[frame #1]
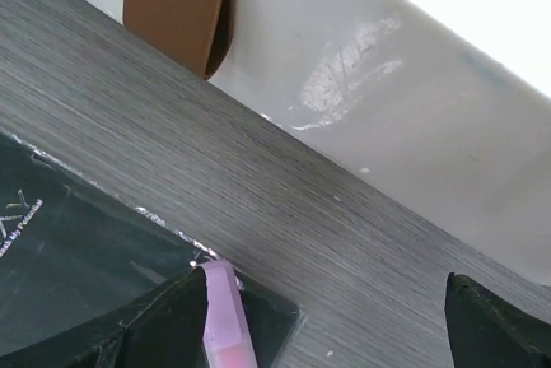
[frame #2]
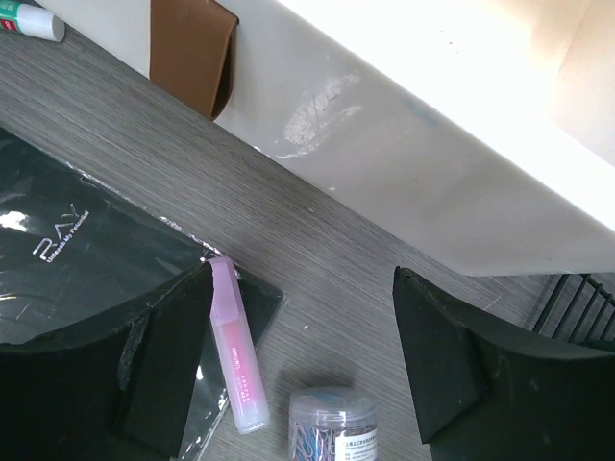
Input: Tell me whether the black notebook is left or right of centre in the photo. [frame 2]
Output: left
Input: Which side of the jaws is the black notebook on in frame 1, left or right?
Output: left
